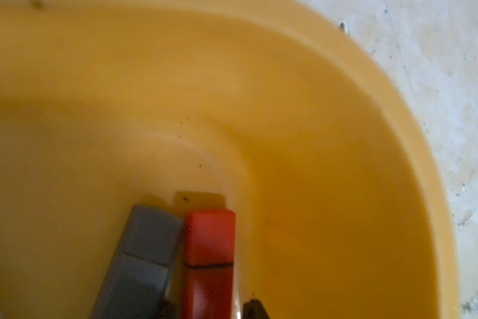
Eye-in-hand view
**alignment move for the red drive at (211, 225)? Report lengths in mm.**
left: 2 mm, then up: 22 mm

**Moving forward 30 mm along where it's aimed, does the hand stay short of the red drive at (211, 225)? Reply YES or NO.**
NO

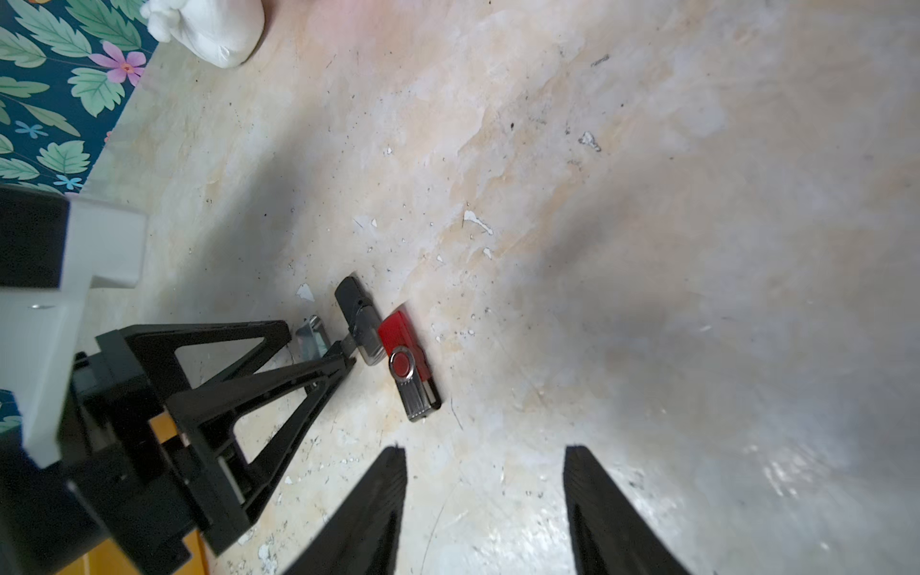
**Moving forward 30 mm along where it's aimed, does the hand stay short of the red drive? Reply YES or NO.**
YES

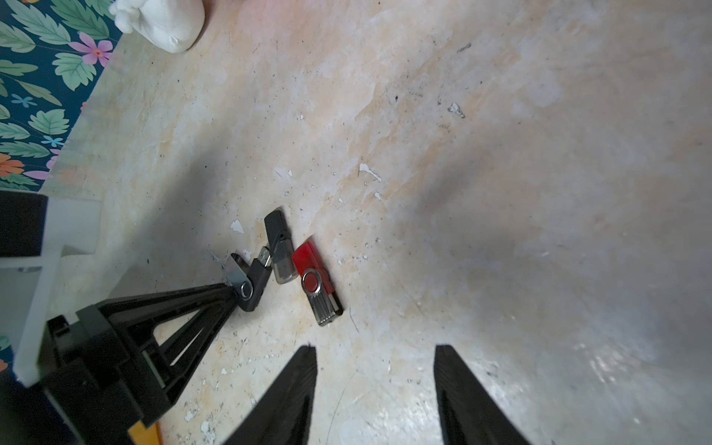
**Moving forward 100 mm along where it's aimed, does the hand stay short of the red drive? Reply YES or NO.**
NO

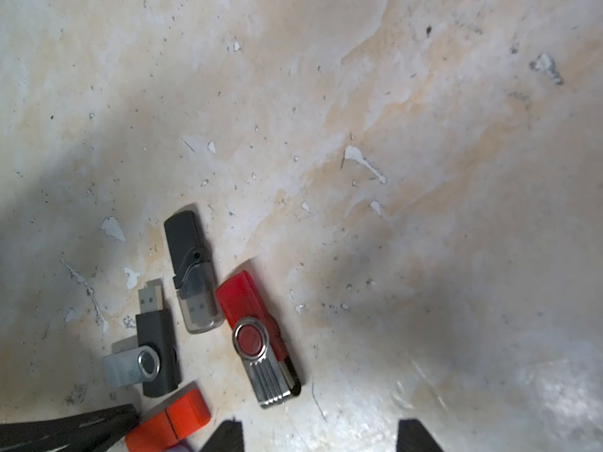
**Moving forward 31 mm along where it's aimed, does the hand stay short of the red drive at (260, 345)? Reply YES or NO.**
YES

